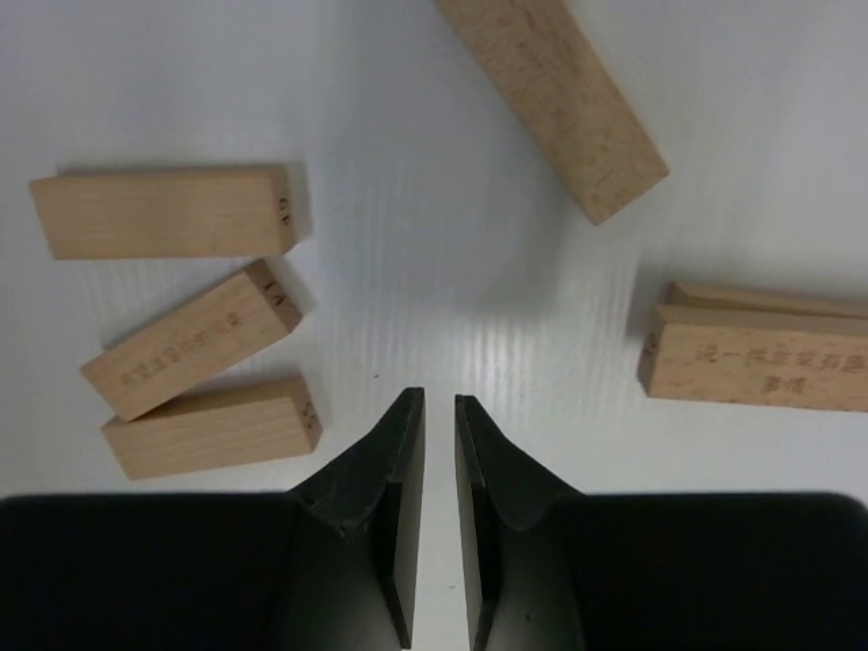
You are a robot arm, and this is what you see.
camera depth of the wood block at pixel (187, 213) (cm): 15.8
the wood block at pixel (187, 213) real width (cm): 2.5
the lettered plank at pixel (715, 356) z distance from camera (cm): 15.1
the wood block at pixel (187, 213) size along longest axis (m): 0.075
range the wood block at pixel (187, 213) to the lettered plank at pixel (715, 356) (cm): 15.9
